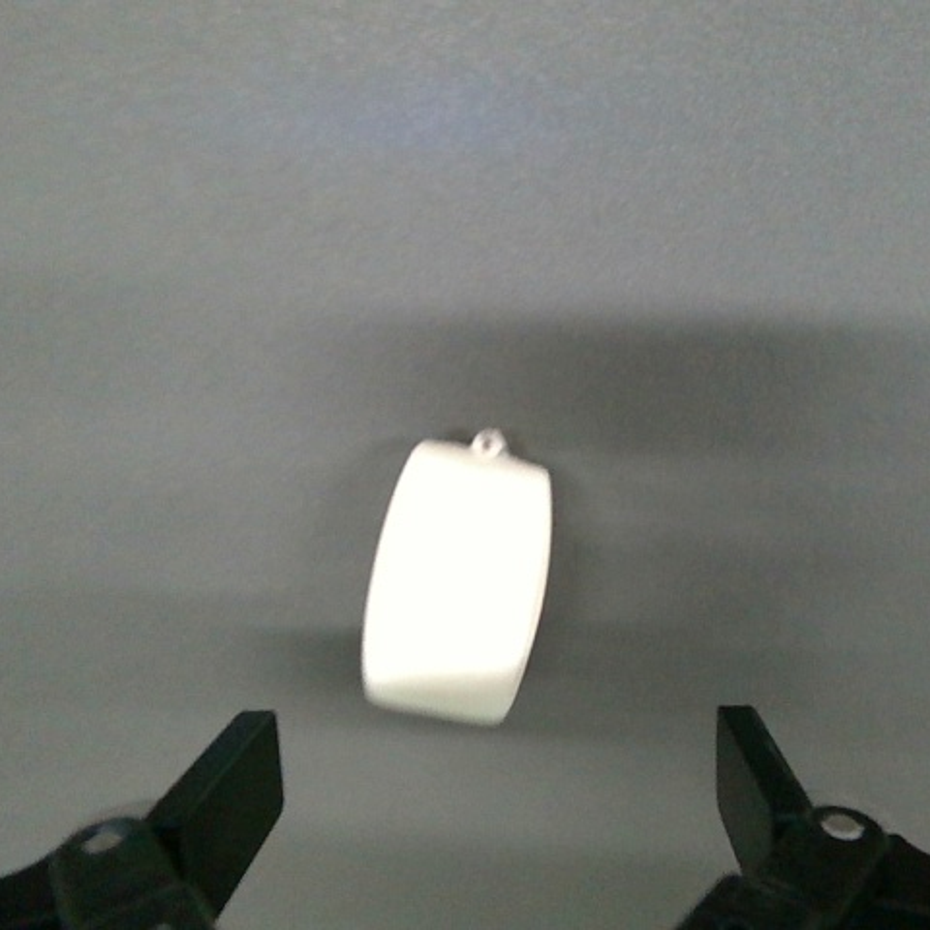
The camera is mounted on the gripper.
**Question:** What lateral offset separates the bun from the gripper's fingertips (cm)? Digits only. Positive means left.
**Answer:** 0.8

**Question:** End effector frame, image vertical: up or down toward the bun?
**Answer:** up

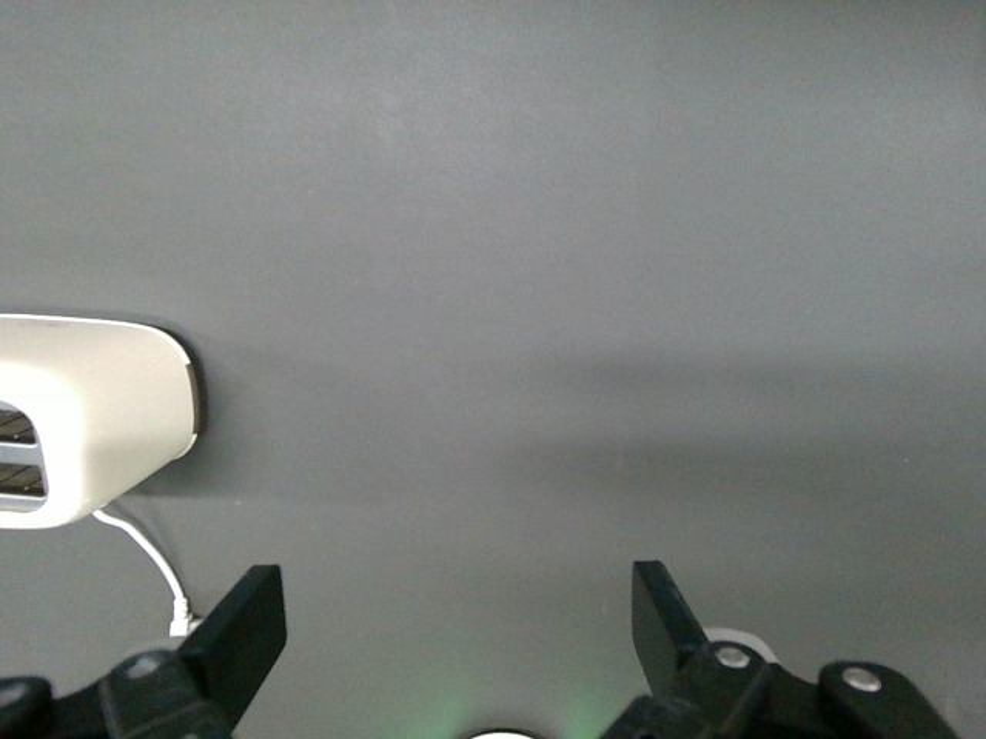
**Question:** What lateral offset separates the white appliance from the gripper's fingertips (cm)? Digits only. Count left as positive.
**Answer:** 28.8

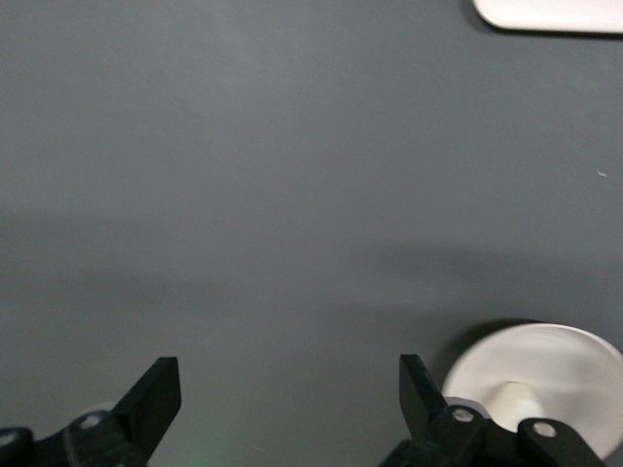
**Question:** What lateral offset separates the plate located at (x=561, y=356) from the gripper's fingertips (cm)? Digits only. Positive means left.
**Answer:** -28.3

